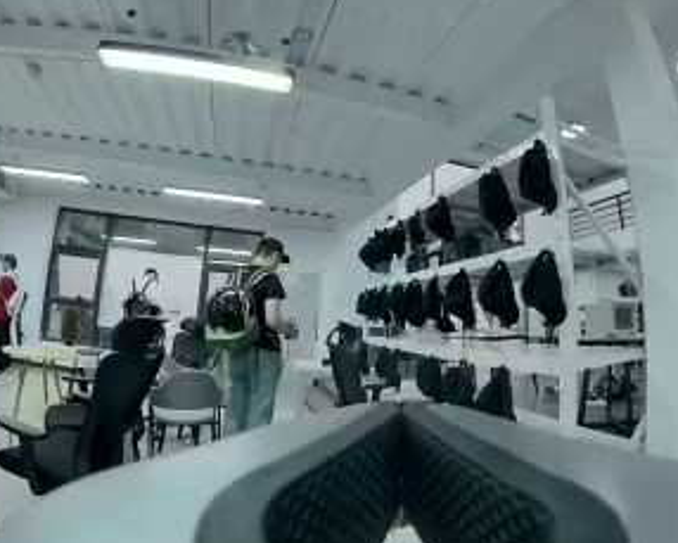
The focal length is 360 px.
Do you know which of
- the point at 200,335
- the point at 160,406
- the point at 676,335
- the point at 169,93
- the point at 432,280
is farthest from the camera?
the point at 200,335

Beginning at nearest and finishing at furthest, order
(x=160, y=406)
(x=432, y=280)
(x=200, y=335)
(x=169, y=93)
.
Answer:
(x=432, y=280) → (x=160, y=406) → (x=169, y=93) → (x=200, y=335)

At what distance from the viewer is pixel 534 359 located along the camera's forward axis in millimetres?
1165

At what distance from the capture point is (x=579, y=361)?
1017mm

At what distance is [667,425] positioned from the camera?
3.251 ft

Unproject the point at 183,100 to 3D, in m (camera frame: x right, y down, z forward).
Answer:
(-1.412, -1.468, 2.879)

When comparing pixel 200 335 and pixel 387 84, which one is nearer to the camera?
pixel 387 84

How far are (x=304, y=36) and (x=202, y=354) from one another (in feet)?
9.87

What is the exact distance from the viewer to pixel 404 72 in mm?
2323

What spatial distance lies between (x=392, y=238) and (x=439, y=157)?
4.423 feet

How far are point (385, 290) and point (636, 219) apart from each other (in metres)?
1.61

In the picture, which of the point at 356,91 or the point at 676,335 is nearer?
the point at 676,335

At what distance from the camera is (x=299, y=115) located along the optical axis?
3028 mm

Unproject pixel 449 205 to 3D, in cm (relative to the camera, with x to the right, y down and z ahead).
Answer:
(63.3, -38.1, 196.7)

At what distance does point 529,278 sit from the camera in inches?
43.73

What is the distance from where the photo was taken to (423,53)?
2.10 m

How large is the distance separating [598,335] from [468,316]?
60.34 inches

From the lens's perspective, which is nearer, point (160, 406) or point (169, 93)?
point (160, 406)

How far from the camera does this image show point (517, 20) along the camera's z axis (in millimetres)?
1656

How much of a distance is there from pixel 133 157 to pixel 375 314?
3345mm

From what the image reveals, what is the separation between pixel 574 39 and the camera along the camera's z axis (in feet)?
4.67

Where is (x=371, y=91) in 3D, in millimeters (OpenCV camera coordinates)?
(216, -1348, 2462)

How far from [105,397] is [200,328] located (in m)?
2.65
